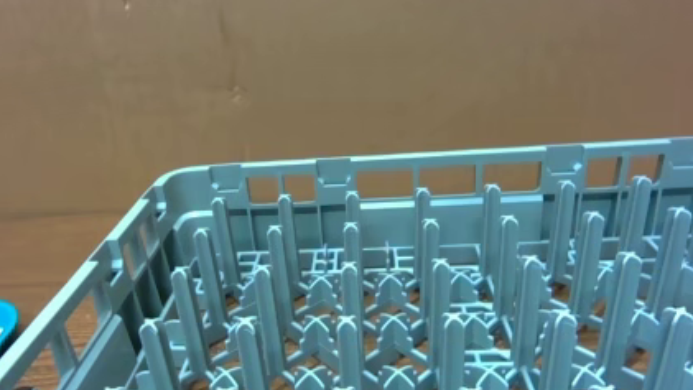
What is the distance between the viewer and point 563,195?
44.6 centimetres

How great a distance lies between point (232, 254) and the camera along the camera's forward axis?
458mm

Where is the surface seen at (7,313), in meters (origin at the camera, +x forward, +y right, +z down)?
(0.420, -0.285, 0.099)

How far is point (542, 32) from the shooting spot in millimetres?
562

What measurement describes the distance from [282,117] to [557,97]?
294mm

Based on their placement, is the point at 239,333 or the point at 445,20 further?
the point at 445,20

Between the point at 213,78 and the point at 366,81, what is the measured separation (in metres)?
0.166

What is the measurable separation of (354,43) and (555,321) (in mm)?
380

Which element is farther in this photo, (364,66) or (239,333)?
(364,66)

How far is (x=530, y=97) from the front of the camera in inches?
23.20

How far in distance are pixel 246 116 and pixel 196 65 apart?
76 millimetres

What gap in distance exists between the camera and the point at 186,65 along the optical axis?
1.882 feet

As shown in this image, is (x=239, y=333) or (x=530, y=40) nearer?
(x=239, y=333)

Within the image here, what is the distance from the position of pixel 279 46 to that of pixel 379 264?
0.256 metres

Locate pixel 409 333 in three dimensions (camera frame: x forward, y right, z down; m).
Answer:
(0.390, 0.045, 0.101)

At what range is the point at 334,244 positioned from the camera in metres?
0.481

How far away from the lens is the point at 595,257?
1.293ft

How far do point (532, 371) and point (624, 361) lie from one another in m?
0.068

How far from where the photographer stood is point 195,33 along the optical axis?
56.0cm

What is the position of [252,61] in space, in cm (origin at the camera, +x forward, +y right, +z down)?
(57.2, -10.1, -14.2)

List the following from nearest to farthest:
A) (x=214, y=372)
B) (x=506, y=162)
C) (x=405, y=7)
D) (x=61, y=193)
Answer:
(x=214, y=372) → (x=506, y=162) → (x=405, y=7) → (x=61, y=193)

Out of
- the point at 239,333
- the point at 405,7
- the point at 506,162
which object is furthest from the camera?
the point at 405,7

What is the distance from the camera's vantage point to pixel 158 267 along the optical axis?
416 millimetres
